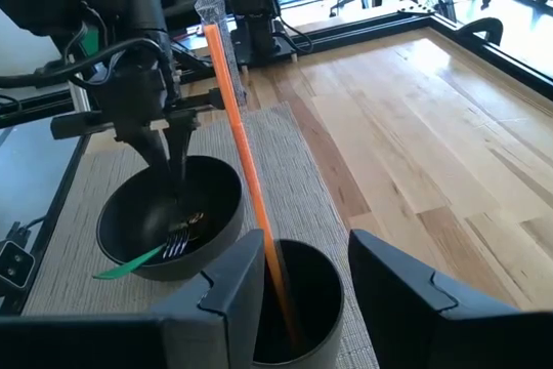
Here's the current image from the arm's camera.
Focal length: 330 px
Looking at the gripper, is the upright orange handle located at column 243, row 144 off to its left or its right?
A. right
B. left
B.
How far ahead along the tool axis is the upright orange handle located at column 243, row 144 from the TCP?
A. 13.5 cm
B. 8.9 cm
B.
